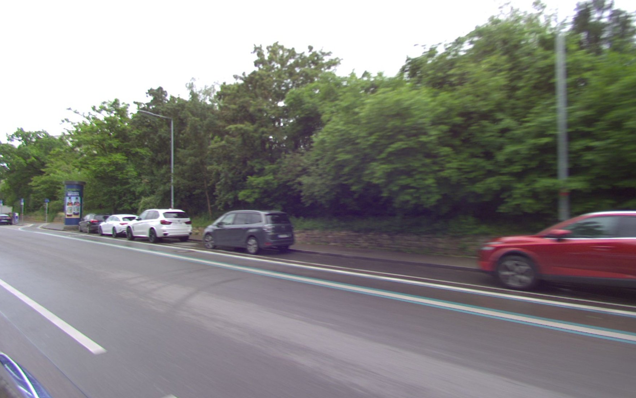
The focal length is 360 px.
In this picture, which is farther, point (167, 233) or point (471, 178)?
point (167, 233)

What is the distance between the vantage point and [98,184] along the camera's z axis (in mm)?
33203

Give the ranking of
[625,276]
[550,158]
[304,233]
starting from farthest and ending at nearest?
[304,233] → [550,158] → [625,276]

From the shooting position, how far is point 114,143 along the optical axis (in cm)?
3229

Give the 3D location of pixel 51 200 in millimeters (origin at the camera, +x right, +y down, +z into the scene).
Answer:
(-40525, 315, 53905)

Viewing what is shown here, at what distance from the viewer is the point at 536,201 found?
34.4ft

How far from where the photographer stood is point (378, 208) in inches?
702

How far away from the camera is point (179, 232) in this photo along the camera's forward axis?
18.6m

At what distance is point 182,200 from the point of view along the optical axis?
2838 cm

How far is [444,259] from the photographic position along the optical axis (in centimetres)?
1100

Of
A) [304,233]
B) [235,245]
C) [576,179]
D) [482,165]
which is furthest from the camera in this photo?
[304,233]

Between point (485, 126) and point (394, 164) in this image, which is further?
point (485, 126)

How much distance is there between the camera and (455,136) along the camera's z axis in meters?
12.3

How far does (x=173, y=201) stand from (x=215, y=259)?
21075 mm

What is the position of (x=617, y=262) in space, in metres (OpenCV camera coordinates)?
(5.27, 1.08, 6.40)

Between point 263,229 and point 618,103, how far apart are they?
1117 centimetres

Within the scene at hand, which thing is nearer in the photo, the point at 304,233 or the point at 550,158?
the point at 550,158

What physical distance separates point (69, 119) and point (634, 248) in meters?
38.8

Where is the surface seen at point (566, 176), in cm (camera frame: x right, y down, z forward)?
(677, -59, 988)

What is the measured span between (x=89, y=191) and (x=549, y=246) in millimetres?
41381

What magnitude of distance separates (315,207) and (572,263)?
1480 centimetres

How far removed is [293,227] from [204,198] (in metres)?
15.8

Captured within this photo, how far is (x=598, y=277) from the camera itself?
6608 mm
